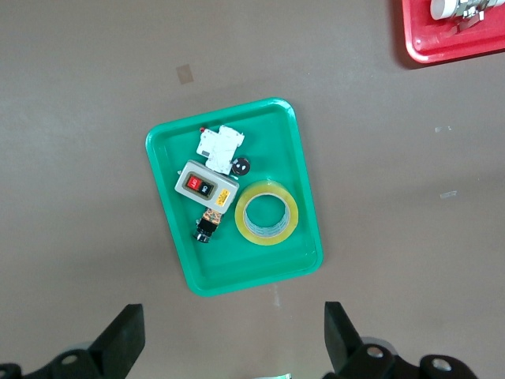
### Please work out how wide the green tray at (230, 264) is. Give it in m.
Roughly 0.263 m

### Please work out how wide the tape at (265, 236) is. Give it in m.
Roughly 0.115 m

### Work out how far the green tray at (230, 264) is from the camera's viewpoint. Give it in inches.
Roughly 24.0 in

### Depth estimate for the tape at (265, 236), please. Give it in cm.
Roughly 55.3 cm

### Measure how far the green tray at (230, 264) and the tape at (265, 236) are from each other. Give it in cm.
Roughly 10.8 cm

